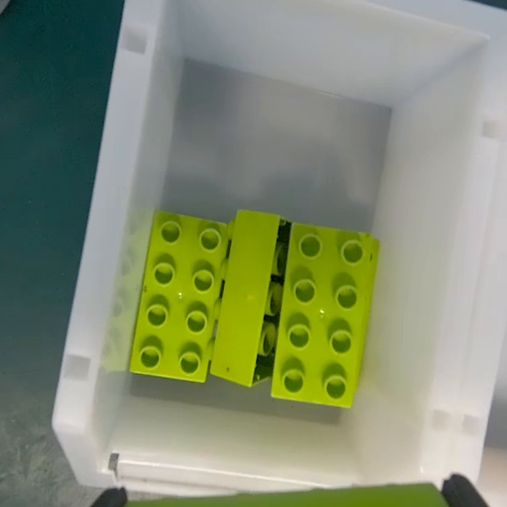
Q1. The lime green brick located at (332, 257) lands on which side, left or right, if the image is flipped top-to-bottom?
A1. Right.

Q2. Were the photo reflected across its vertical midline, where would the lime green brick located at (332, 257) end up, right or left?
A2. Left.

